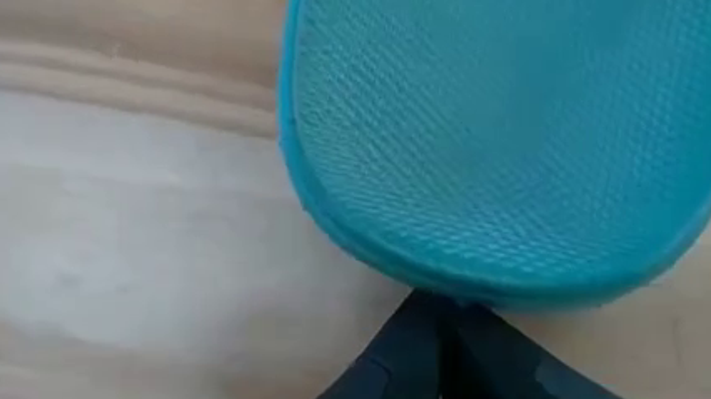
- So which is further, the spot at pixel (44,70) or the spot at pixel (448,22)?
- The spot at pixel (44,70).
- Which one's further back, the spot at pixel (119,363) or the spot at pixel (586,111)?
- The spot at pixel (119,363).
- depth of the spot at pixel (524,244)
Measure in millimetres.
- Approximately 86 millimeters.
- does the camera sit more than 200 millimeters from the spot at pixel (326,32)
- Nope.
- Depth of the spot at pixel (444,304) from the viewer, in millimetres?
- Approximately 93 millimeters.
